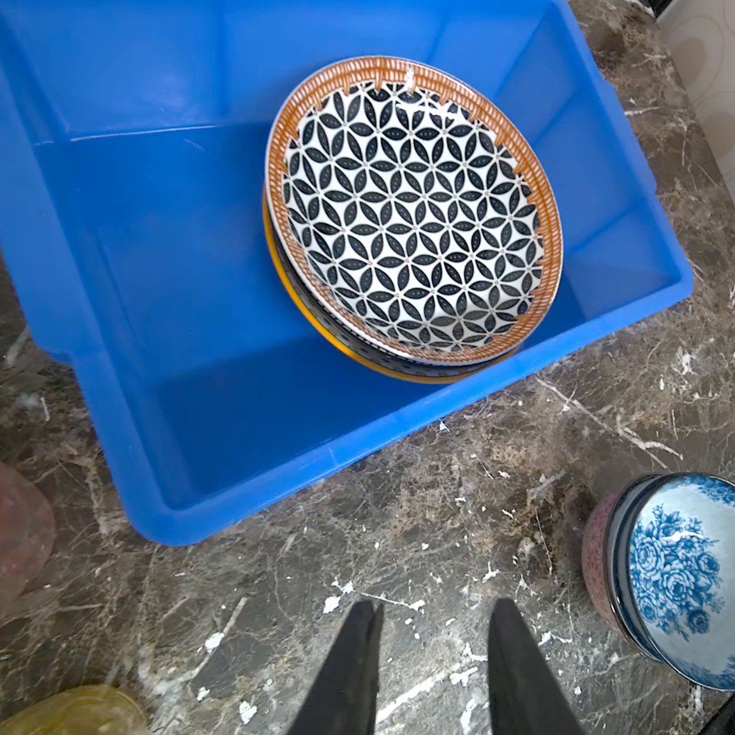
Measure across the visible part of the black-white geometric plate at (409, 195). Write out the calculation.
Physical size ~ 20.1 cm
Opposite edges: (294, 92), (532, 330)
Size in the image = sqrt((532 - 294)**2 + (330 - 92)**2) = 337 px
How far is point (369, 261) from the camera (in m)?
0.285
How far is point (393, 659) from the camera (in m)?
0.267
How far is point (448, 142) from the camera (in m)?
0.325
